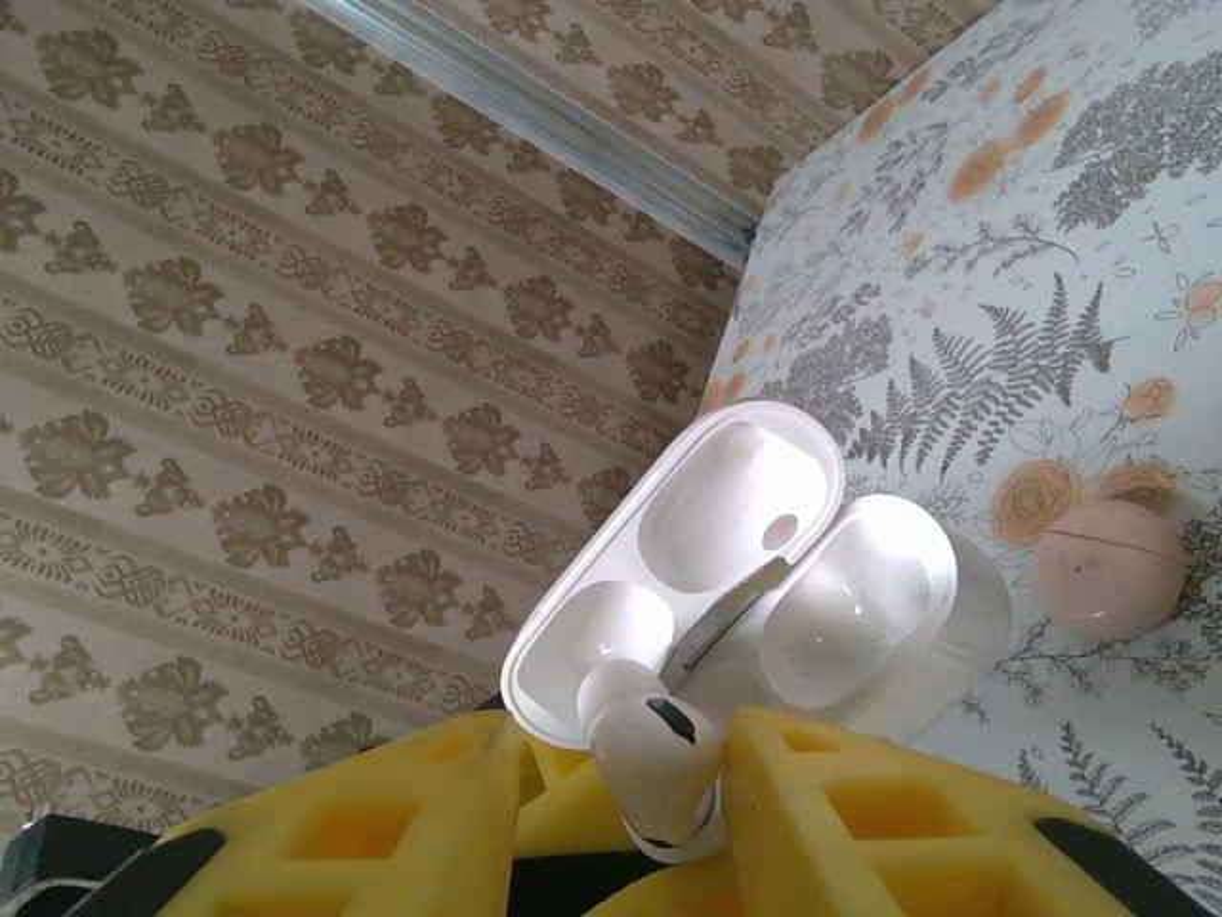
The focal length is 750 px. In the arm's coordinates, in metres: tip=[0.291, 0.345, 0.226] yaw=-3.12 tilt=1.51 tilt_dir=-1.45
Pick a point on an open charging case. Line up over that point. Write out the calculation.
Open charging case: pixel (736, 554)
Where the gripper would land: (626, 742)
Error right in the picture ~ 0.022 m
Error up in the picture ~ 0.016 m
Picture right, in the arm's axes = (cos(yaw), sin(yaw)) = (cos(-3.12), sin(-3.12)) = (-1.000, -0.022)
Picture up, in the arm's axes = (-sin(yaw), cos(yaw)) = (0.022, -1.000)
Move = error right * picture right + error up * picture up = 0.022 * (-1.000, -0.022) + 0.016 * (0.022, -1.000) = (-0.022, -0.016) m
New position = tip + move = (0.291, 0.345) + (-0.022, -0.016) = (0.269, 0.329) m
Distance to move = sqrt((-0.022)**2 + (-0.016)**2) = 0.027 m
Already lined up (within 0.02 m)? 0.027 >= 0.02, so no
